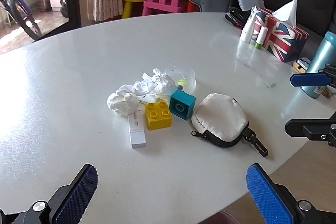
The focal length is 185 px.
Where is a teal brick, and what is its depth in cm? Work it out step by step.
Pixel: (183, 103)
Opposite edges: (170, 98), (193, 110)
Span in pixels = √((193 - 170)² + (110 - 98)²) = 26 px
Real span ≈ 3.6 cm
Distance from the camera = focal length · real span / span in pixels = 185 · 3.6 / 26 = 25.6 cm
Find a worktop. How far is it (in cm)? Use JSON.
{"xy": [73, 80], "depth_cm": 29.9}
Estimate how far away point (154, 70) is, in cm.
28.2
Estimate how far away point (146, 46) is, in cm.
39.0
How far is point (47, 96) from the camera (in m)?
0.268
